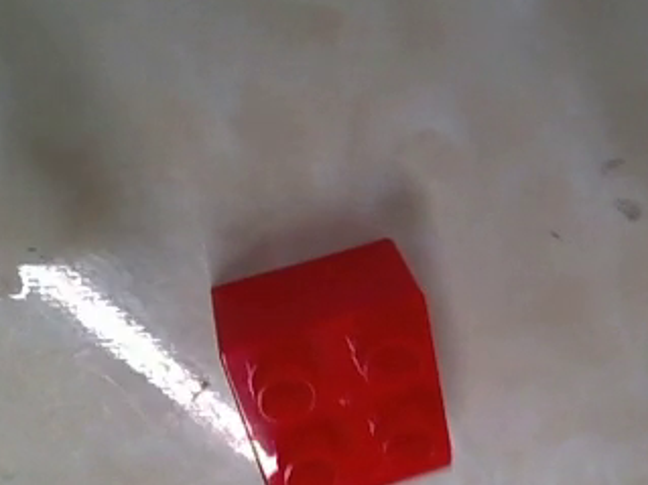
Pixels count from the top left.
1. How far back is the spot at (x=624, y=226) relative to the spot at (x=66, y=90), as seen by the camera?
0.027 meters
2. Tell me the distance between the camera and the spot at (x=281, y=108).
0.121 meters
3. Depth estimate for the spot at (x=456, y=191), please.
0.133 meters
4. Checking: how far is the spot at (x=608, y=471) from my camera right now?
0.170 meters
